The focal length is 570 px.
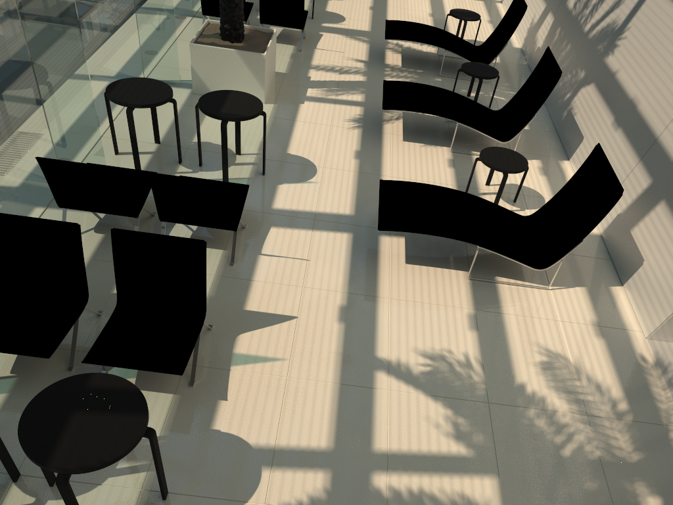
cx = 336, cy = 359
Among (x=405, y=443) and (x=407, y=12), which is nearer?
(x=405, y=443)

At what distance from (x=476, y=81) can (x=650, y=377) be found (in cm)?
641

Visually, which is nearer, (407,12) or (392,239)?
(392,239)

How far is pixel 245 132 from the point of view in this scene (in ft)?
24.0

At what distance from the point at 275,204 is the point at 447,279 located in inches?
81.3

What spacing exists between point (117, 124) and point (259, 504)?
18.1 feet

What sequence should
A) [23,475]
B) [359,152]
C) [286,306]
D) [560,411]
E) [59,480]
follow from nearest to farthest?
1. [59,480]
2. [23,475]
3. [560,411]
4. [286,306]
5. [359,152]

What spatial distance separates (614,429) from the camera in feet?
15.1

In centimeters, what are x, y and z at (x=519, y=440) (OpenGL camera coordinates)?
(141, -63, -442)

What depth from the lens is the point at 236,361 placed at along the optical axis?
4653 millimetres

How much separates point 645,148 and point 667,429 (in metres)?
3.30

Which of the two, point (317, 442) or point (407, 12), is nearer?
point (317, 442)

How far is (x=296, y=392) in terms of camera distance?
4502 millimetres

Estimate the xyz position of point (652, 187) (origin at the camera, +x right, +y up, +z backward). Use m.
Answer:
(3.27, 1.78, -5.93)

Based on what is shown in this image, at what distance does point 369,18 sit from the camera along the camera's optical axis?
35.9ft

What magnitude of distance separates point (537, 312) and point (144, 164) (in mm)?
4592

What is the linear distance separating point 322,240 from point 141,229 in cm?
180

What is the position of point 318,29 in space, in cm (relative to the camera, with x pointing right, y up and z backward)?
(-32, 586, -1021)

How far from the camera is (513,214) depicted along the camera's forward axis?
6.13 meters

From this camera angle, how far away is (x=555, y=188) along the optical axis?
7208 mm

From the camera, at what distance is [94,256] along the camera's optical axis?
5.34 m

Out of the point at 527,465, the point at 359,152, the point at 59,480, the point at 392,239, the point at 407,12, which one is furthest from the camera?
the point at 407,12

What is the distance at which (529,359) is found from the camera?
16.6ft
